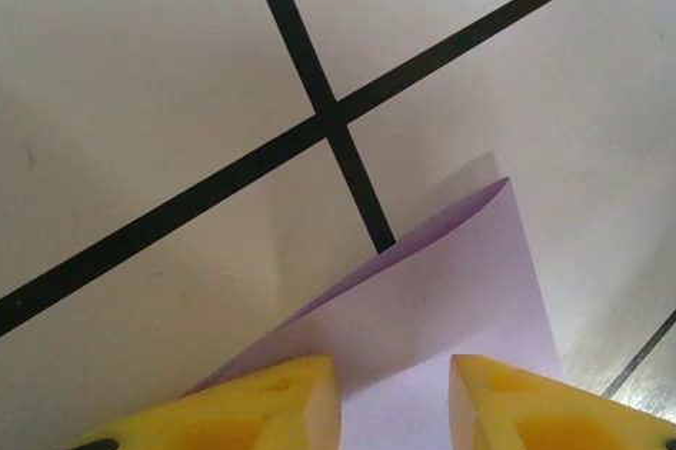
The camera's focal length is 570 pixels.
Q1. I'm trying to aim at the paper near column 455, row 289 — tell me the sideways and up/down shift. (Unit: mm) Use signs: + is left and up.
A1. -13, +6

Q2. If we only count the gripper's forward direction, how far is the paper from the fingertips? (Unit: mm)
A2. 17

